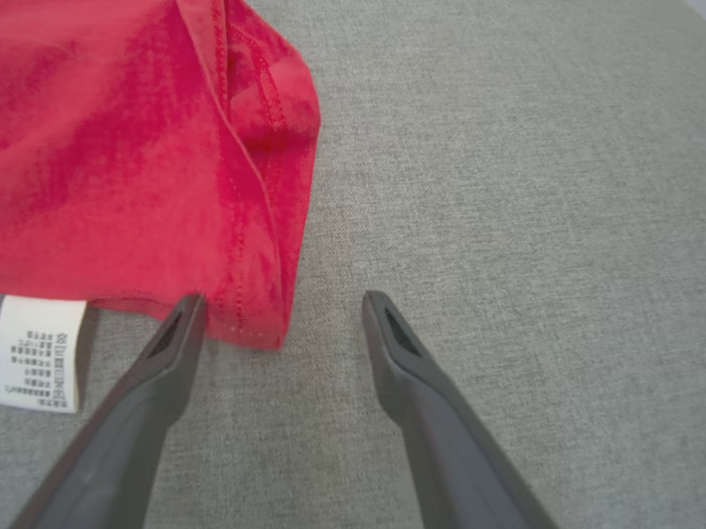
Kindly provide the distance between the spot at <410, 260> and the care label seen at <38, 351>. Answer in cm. 11.9
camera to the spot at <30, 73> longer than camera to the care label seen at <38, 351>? Yes.
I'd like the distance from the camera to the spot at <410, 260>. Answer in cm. 13.6
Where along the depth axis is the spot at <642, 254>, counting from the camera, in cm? 15.0
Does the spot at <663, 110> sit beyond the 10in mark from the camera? No.
